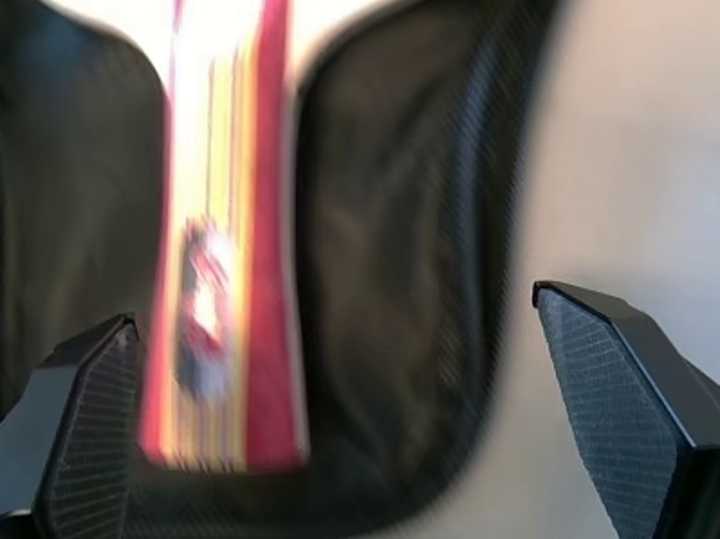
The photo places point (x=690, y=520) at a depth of 8.1 cm.
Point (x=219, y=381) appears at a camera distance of 14.4 cm.
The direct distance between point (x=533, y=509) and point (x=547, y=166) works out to 7.2 cm.
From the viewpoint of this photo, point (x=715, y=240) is 14.2 cm away.
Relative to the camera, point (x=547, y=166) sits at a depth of 14.9 cm.
